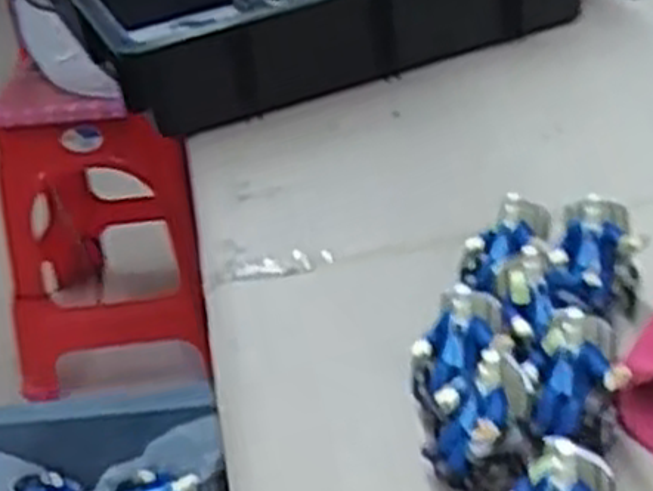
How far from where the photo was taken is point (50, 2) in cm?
163.9

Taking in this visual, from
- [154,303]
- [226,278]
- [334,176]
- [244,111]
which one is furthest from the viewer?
[154,303]

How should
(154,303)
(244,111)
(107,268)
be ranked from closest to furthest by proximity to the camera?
(244,111) < (154,303) < (107,268)

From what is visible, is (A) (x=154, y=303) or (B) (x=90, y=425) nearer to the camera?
(B) (x=90, y=425)

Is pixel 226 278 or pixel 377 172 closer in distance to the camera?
pixel 226 278

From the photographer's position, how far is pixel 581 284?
0.579 m

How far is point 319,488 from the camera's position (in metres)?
0.540

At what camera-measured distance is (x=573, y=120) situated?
0.944 metres

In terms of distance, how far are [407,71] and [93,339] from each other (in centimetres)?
107.3

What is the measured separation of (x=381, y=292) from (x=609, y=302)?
133 millimetres

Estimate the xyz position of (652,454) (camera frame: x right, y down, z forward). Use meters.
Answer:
(0.151, 0.097, 0.519)

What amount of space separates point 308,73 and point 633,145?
0.291 metres

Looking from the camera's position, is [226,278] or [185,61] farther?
[185,61]

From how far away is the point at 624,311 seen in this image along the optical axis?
0.621 m

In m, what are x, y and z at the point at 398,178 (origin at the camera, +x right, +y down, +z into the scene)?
(0.060, -0.056, 0.911)

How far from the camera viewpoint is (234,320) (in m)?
0.665

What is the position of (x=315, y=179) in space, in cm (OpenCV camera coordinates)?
(-0.9, -5.3, 88.5)

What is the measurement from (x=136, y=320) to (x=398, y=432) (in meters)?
1.383

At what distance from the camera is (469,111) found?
923mm

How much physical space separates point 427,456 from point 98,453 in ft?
1.175

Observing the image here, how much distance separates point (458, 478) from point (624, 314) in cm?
17.2

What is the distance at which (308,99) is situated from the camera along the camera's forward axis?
3.163 feet

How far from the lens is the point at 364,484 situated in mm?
536
